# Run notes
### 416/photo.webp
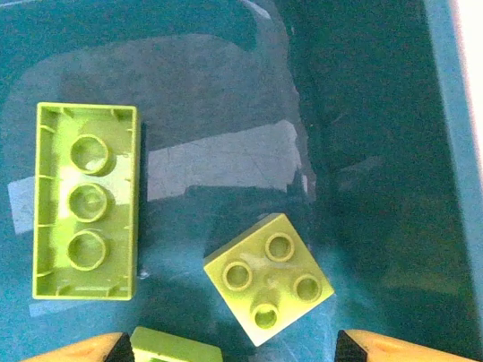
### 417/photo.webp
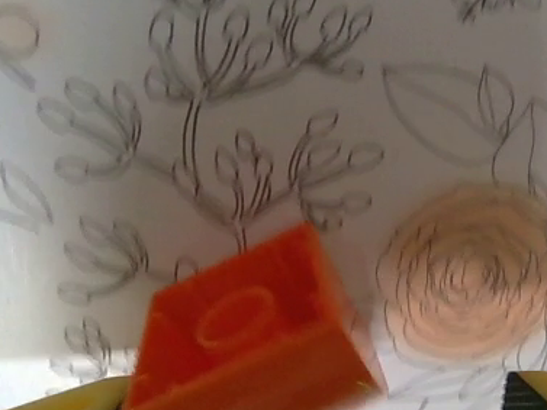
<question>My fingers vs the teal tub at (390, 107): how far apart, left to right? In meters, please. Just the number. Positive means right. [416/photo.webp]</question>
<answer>0.039</answer>
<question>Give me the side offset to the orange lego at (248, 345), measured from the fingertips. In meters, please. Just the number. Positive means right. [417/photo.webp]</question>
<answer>-0.011</answer>
